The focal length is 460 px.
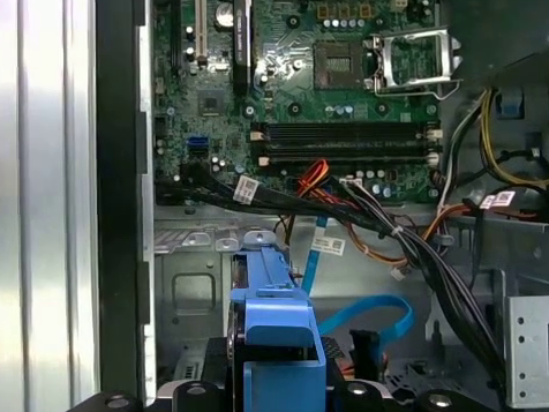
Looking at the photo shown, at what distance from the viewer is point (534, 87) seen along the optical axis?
1.285ft

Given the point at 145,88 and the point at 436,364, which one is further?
the point at 436,364

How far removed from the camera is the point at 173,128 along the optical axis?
0.376 metres

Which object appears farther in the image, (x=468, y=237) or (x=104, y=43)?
(x=468, y=237)

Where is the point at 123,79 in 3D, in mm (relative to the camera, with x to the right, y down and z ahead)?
(-75, -63, 220)

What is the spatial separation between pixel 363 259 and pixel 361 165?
8.5cm

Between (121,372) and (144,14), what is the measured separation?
180 millimetres

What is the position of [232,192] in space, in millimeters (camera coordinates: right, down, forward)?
(-29, -10, 317)

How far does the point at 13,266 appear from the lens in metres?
0.384

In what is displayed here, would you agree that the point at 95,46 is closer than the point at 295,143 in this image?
Yes

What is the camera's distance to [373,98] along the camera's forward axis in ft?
1.297

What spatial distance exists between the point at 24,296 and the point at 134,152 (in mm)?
244

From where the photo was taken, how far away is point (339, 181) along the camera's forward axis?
353mm

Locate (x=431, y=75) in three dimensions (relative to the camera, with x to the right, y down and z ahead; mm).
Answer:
(135, -112, 397)

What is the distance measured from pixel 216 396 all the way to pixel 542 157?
409 millimetres

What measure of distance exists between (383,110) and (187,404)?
33.8cm

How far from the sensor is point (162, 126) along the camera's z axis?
0.369 meters

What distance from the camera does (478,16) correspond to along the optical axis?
35.0cm

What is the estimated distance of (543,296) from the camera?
261 millimetres

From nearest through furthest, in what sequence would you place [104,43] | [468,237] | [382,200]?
[104,43] → [468,237] → [382,200]

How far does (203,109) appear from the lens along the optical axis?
1.242 ft

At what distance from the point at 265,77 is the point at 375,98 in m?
0.096

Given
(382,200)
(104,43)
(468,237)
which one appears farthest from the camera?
(382,200)
